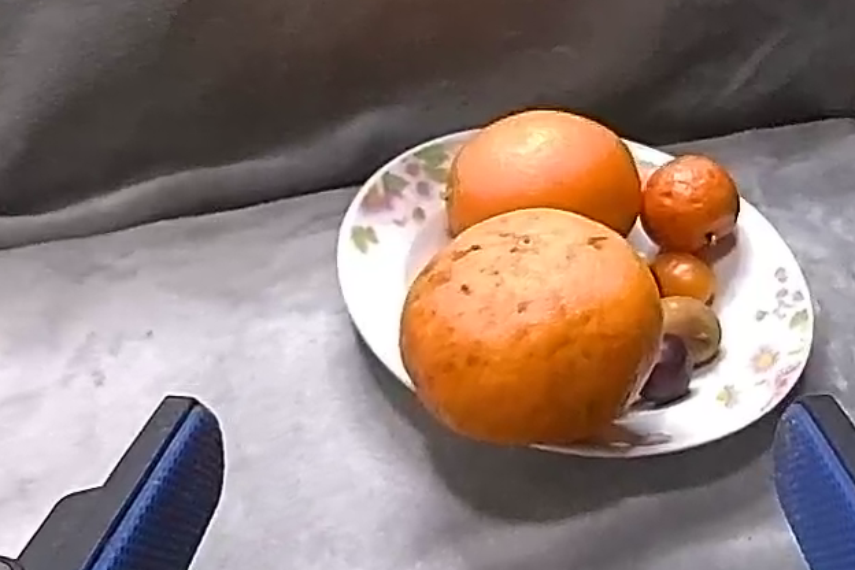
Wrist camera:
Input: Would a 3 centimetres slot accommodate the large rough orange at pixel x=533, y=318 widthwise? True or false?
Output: false
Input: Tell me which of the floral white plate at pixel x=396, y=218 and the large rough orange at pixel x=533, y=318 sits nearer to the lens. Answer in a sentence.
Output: The nearer one is the large rough orange.
